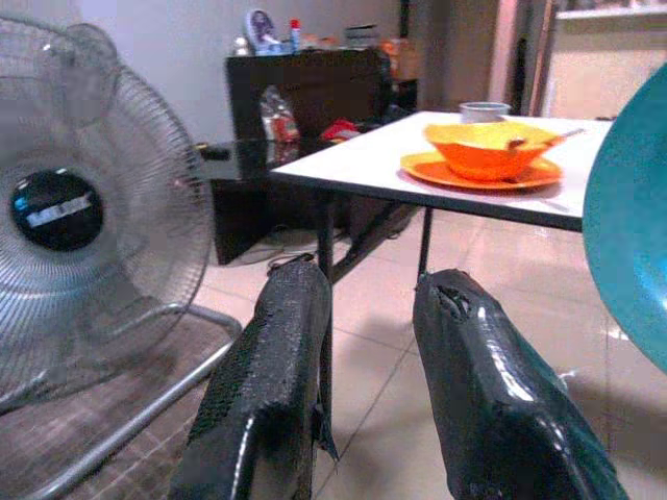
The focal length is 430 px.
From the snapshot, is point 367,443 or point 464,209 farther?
point 367,443

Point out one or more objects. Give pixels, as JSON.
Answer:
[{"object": "dark cabinet", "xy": [302, 94]}]

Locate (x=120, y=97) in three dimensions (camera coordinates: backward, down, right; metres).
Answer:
(-0.540, -0.195, -0.277)

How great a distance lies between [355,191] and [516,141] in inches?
9.10

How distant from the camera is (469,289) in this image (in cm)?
8.0

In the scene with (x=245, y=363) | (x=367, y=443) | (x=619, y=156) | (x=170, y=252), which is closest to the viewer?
(x=245, y=363)

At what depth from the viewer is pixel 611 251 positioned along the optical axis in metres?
0.280

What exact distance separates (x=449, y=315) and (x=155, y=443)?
60.8 cm

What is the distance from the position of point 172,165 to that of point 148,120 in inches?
2.63

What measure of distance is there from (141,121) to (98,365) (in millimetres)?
338

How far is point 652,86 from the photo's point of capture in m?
0.252

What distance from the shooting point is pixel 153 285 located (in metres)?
0.619

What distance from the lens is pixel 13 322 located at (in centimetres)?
49.4

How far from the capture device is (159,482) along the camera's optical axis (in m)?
0.529

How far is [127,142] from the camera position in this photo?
55.3cm

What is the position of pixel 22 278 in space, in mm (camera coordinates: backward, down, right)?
(-487, 34, -363)

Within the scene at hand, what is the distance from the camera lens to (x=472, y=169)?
0.578 meters

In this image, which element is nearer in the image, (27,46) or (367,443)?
(27,46)
